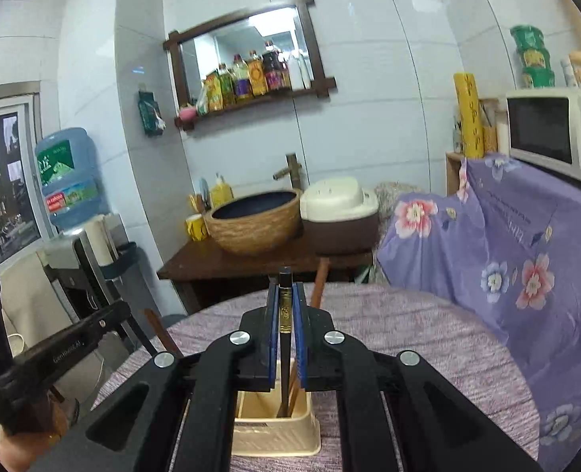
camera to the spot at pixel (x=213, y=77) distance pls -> ~887 mm
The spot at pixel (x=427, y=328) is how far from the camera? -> ~384 mm
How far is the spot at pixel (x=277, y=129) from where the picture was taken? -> ~1043 mm
